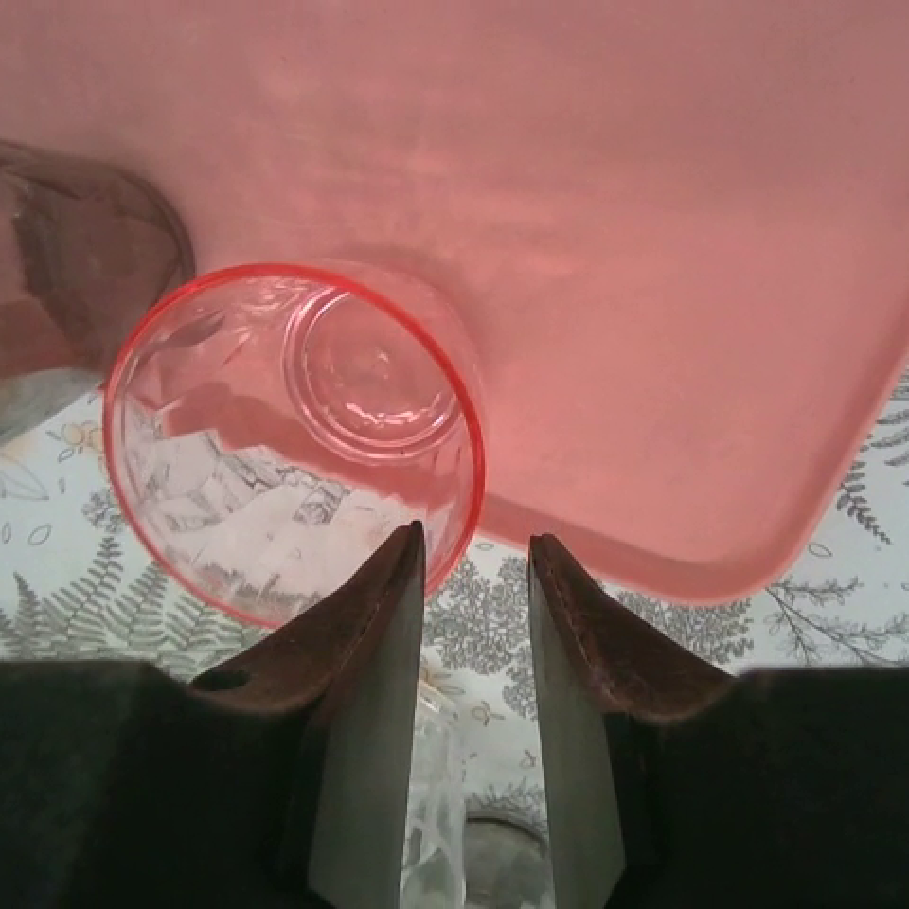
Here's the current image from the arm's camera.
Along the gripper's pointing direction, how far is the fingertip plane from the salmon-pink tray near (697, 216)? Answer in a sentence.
The gripper's remaining advance to be level with the salmon-pink tray is 0.111 meters.
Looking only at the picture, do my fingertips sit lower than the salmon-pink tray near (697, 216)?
Yes.
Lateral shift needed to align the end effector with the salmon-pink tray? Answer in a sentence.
The lateral move that lines the hand up with the salmon-pink tray is 0.063 meters to the right.
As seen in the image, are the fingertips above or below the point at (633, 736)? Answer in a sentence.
The fingertips appear above the point at (633, 736) in the image.
